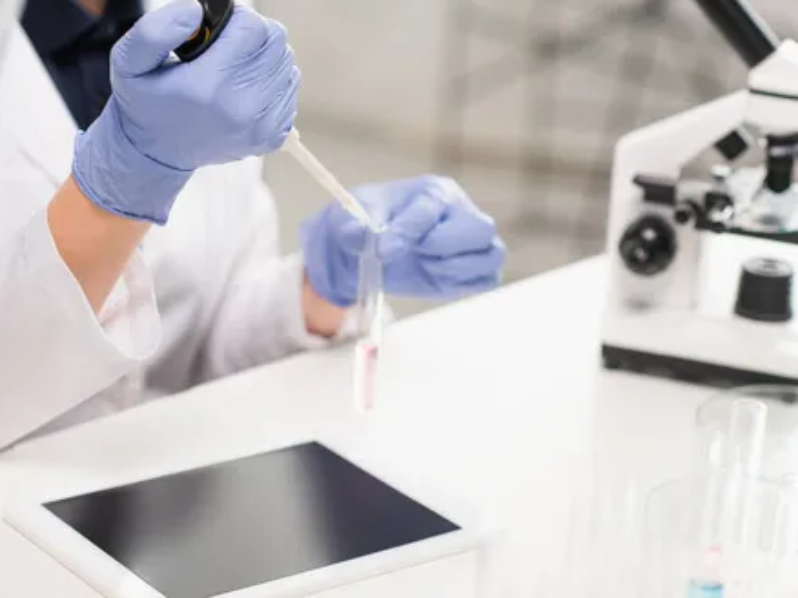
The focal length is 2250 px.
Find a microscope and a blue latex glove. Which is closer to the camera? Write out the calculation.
Microscope: pixel (729, 219), depth ≈ 155.0 cm
Blue latex glove: pixel (184, 108), depth ≈ 128.3 cm
Depths: 128.3 < 155.0
Closer to the camera: blue latex glove
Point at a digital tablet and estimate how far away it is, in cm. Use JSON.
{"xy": [237, 535], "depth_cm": 133.3}
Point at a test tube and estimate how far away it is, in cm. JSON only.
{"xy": [368, 323], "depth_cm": 151.5}
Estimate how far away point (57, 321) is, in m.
1.41
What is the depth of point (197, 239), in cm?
171.5
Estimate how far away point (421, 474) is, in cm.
142.5
